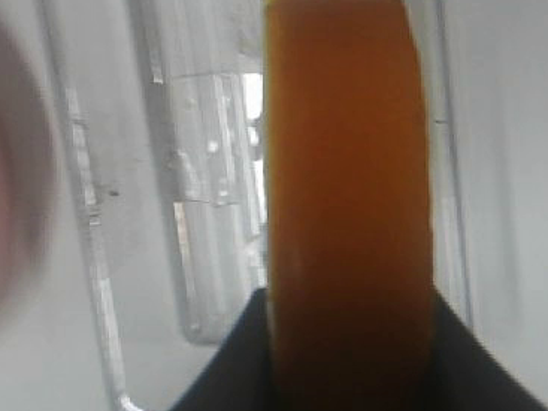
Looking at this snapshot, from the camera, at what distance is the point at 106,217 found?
325mm

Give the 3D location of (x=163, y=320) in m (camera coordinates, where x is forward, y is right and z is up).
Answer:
(0.331, -0.047, -0.049)

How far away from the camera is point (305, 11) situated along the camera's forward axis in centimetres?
9.0

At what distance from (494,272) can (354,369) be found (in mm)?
216

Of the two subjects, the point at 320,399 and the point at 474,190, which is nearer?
the point at 320,399

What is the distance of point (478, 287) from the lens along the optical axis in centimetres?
29.0

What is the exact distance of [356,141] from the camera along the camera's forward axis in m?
0.08

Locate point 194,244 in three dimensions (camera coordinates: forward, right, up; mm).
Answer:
(317, -33, -16)

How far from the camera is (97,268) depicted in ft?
1.09

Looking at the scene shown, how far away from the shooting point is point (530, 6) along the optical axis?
256 mm

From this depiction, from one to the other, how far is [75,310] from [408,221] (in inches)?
11.08

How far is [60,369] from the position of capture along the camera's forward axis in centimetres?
35.1

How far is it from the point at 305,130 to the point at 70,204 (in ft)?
0.86

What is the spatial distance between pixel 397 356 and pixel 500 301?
8.56 inches

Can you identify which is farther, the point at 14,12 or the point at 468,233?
the point at 14,12

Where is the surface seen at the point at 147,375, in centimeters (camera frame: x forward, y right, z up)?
(34.0, -5.5, -7.4)

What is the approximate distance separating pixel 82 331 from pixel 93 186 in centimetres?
6.7

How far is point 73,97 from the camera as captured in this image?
1.025 feet

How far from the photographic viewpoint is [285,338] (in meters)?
0.09

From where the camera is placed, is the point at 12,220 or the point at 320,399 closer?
the point at 320,399

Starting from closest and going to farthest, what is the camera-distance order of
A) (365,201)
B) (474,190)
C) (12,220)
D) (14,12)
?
(365,201) < (474,190) < (14,12) < (12,220)

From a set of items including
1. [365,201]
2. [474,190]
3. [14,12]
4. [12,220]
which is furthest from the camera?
[12,220]
